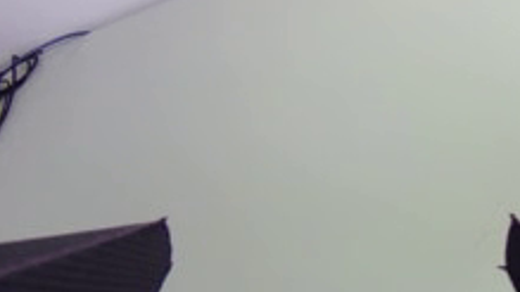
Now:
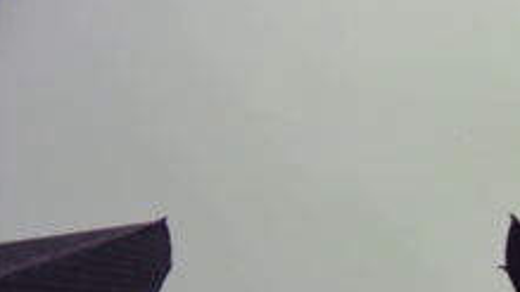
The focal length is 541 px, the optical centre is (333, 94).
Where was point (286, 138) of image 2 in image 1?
[321, 232]
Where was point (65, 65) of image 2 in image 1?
[110, 145]
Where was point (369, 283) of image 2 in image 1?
out of view
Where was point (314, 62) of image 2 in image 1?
[348, 163]
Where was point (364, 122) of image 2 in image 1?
[392, 221]
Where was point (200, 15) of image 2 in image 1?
[242, 110]
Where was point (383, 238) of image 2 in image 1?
out of view
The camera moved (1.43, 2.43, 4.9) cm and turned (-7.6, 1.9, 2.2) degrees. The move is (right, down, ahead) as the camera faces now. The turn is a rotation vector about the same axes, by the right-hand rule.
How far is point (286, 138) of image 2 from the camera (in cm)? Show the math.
Match in image 1: (321, 232)
Lens distortion: small
Without the rotation = (321, 232) rotated by (7.6, -1.9, -2.2) degrees = (307, 158)
Parallax in x = 307 - 286 = 21 px
Pixels from centre = 307 - 333 = -26 px
Depth = (focal length × move right - pixels from centre × move ahead) / parallax = (541 × 1.43 - (-26) × 4.9) / 21 = (773.63 - (-127.4)) / 21 = 901.03 / 21 = 42.9 cm
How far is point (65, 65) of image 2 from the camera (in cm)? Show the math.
Match in image 1: (110, 145)
Lens distortion: too large to triangulate
Depth by eye ≈ 55.9 cm
